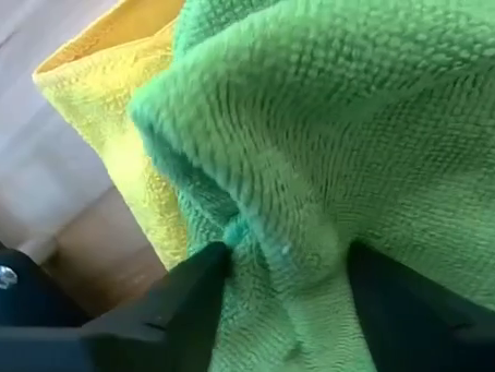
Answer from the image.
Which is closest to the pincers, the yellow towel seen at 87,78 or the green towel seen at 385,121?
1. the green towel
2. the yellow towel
1.
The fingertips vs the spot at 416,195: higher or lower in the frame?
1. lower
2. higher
1.
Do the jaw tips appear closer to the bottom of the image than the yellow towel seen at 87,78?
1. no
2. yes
2.
